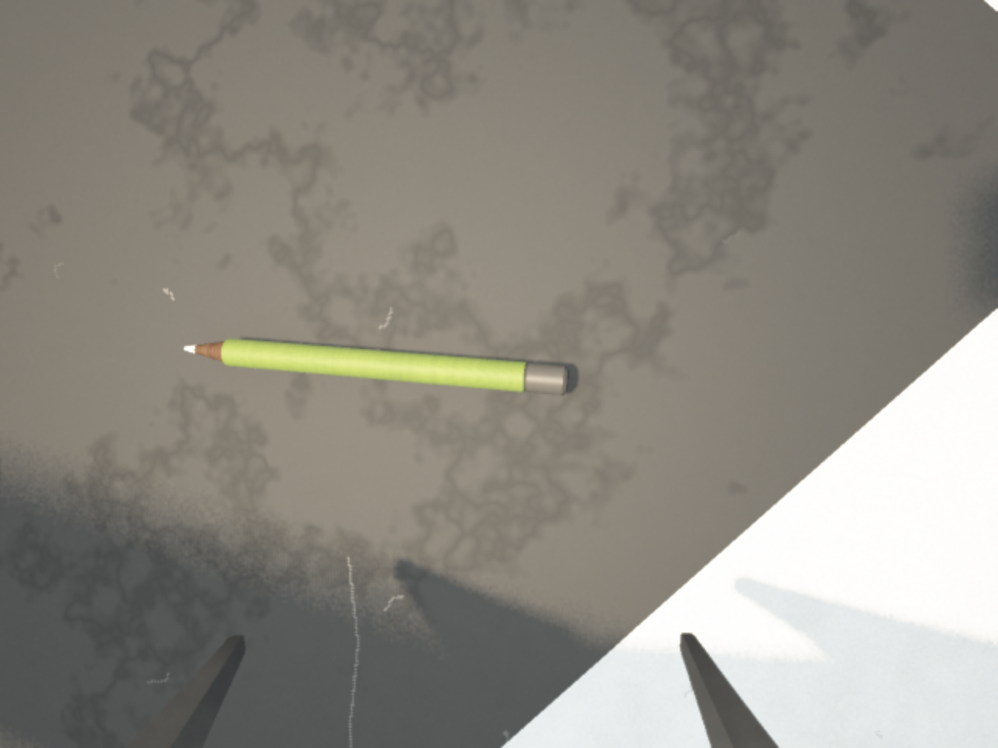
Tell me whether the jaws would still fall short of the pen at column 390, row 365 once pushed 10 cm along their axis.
No

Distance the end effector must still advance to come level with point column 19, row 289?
Roughly 10.1 cm.

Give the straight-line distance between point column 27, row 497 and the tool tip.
17.8 cm away.

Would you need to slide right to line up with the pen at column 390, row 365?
No

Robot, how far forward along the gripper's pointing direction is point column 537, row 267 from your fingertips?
6.9 cm along the approach axis.

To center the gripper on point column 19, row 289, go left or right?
Hmm, left.

